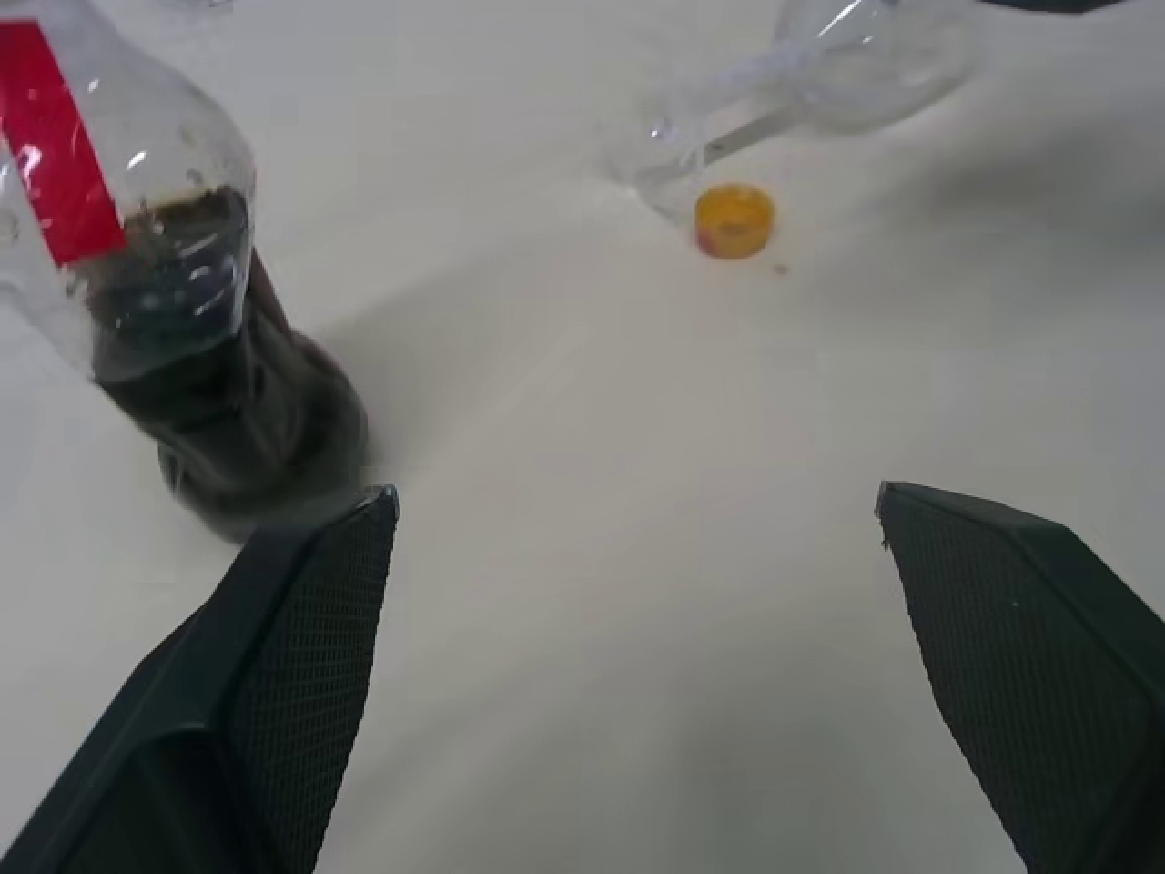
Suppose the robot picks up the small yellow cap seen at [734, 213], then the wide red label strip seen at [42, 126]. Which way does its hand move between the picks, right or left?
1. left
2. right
1. left
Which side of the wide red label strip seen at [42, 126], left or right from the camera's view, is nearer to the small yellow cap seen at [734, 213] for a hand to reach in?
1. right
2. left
1. right
